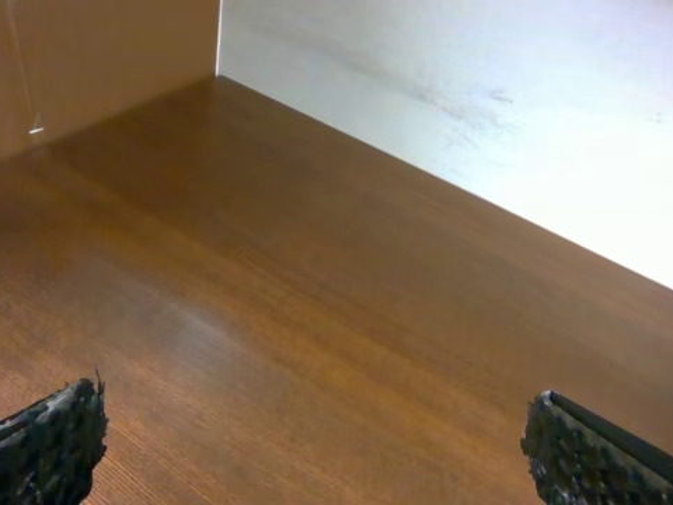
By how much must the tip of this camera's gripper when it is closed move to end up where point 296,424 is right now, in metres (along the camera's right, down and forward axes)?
(-0.033, 0.123, 0.318)

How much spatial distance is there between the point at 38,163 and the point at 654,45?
2.694 ft

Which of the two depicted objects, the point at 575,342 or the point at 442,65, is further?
the point at 442,65

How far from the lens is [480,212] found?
782mm

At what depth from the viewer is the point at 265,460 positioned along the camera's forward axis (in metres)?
0.382

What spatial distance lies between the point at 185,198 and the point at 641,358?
64.6 cm

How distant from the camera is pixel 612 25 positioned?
2.026 feet

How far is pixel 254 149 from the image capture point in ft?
2.396

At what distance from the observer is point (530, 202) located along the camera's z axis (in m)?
0.788

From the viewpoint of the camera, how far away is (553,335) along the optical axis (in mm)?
600

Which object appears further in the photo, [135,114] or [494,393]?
[135,114]

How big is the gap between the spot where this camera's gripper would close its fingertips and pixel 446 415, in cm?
41.0

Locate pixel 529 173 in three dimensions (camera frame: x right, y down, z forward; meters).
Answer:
(0.320, -0.132, 0.763)

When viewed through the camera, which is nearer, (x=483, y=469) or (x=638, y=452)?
(x=638, y=452)

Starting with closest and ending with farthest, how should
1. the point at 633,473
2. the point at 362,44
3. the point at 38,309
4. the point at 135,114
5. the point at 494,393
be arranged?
the point at 633,473
the point at 38,309
the point at 494,393
the point at 135,114
the point at 362,44

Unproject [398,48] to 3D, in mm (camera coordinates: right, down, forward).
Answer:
(101, -332, 741)

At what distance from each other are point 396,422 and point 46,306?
0.355 meters

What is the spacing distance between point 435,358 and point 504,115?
0.430 m

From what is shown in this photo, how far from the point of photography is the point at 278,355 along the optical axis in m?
0.462

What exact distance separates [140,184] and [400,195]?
1.295 feet

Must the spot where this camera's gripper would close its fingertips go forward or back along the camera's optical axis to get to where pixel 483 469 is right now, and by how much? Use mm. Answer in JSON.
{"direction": "forward", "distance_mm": 339}

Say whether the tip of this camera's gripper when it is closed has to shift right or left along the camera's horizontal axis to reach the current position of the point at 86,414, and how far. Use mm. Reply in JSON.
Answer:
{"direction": "left", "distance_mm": 45}

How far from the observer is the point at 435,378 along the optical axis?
0.497m

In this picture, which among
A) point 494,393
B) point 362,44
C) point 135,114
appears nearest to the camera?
point 494,393

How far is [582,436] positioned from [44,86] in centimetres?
68.8

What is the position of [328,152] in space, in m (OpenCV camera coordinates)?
(-0.014, -0.174, 0.791)

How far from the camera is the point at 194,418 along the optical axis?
1.282 feet
